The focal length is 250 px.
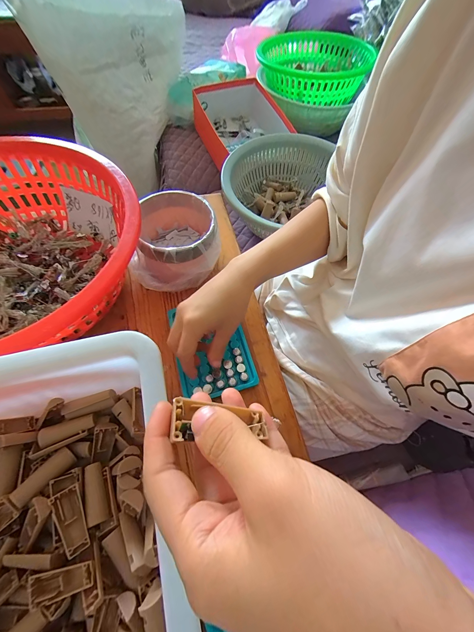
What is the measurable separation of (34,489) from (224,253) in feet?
1.218

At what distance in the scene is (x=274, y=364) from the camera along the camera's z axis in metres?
0.345

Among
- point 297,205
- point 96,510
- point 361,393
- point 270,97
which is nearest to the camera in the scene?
point 96,510

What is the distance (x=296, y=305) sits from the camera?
36.7cm

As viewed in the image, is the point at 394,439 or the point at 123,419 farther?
the point at 394,439

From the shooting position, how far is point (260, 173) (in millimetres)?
590

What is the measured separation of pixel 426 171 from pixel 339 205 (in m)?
0.104

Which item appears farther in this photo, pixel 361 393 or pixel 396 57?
pixel 361 393

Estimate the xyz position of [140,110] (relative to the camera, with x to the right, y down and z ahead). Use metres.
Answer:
(-0.248, -0.532, 0.647)

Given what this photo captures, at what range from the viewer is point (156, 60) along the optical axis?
641mm

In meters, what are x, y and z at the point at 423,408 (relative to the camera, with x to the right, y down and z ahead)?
(0.143, 0.071, 0.193)

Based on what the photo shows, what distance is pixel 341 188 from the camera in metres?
0.288

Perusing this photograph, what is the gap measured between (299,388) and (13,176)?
51.0 cm

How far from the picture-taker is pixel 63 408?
0.255m

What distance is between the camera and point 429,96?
18.0cm

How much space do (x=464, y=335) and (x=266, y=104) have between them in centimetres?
80.0

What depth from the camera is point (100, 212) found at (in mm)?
383

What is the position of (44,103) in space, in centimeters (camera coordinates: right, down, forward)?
(-93.3, -102.6, 121.1)

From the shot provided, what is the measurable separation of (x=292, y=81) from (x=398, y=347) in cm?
73.8

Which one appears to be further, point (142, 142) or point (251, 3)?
point (251, 3)

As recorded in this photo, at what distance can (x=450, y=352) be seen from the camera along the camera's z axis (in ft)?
0.529

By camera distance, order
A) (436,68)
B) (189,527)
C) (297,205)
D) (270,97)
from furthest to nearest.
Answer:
(270,97), (297,205), (436,68), (189,527)

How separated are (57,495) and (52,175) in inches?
16.16
